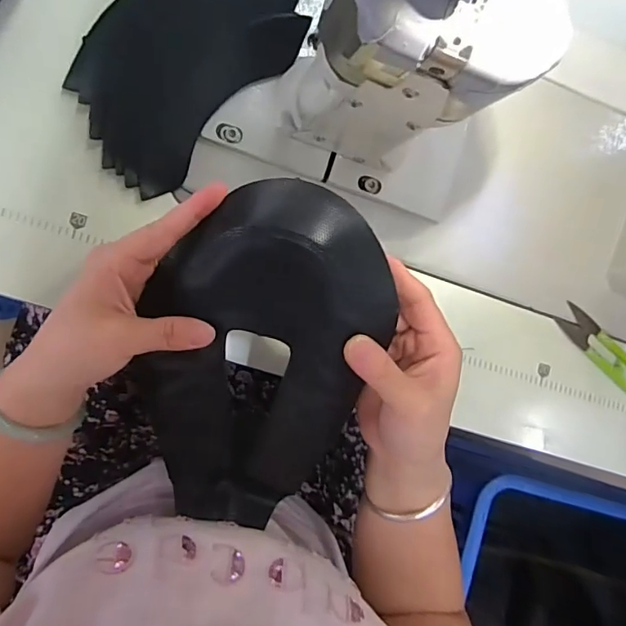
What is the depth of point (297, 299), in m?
0.29
